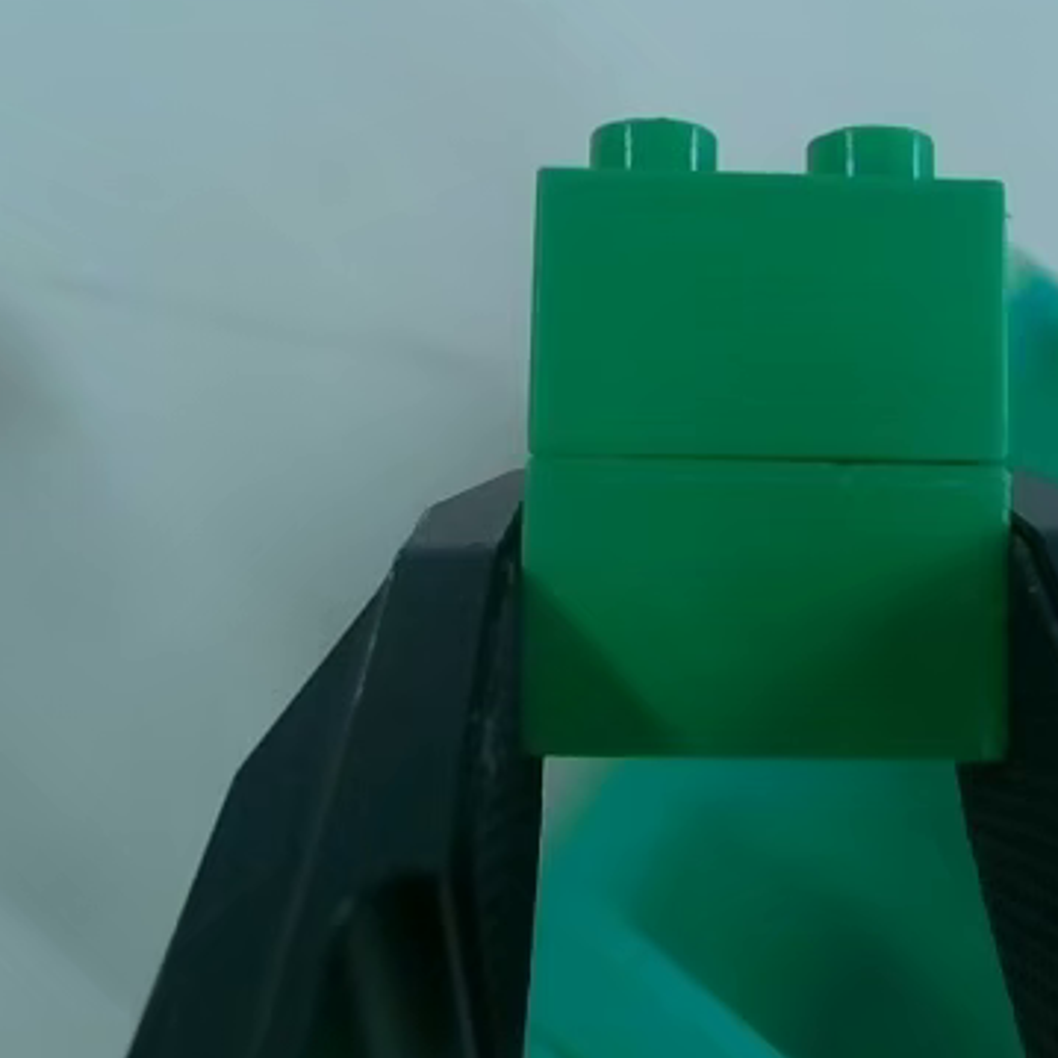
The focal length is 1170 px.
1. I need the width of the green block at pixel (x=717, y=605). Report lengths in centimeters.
Approx. 2.0 cm
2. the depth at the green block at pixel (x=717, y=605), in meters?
Approx. 0.080 m
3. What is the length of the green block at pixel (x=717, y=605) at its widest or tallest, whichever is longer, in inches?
Approx. 1.3 in
